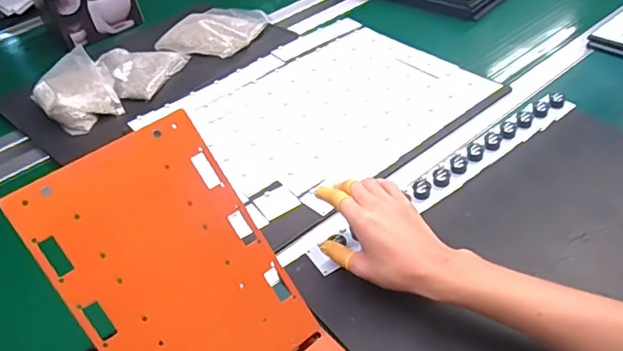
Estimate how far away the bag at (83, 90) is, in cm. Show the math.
Endpoints: (66, 54), (122, 114)
Actual span ≈ 13.8 cm
Span in the image = sqrt((122 - 66)^2 + (114 - 54)^2) = 82 px
Focal length ≈ 510 px
Depth = focal length * actual span / span in the image = 510 * 13.8 / 82 = 85.8 cm
